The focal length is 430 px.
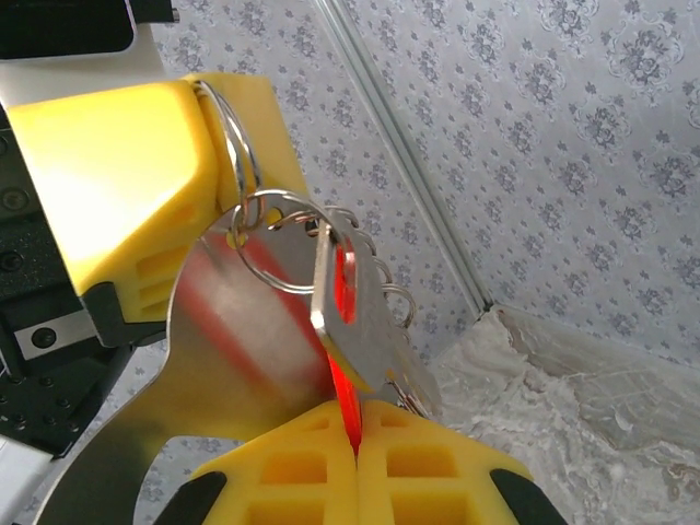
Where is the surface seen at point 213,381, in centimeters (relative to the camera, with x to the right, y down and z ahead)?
(-2.5, 2.2, 7.8)

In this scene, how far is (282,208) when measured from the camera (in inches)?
3.06

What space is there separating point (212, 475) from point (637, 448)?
629 mm

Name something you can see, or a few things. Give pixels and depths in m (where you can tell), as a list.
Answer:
- keyring [237,137]
- red key [346,385]: 0.075 m
- silver tag [219,328]: 0.077 m

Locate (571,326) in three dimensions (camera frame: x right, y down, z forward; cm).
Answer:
(38.3, 11.1, 74.0)

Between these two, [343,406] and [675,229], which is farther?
[675,229]

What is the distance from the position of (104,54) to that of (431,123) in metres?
0.634

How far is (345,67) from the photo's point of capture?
0.733 metres

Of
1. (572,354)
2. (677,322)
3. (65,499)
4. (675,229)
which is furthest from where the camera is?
(572,354)

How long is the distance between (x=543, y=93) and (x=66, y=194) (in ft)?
1.796

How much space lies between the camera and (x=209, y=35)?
2.088ft

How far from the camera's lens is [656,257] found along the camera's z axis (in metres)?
0.522

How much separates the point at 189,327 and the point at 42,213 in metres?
0.079

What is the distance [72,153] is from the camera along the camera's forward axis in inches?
2.73

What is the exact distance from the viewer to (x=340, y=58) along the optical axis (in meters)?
0.727

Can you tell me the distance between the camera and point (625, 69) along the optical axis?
41.4cm

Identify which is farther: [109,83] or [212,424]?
[109,83]

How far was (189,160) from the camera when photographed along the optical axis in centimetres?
6.5
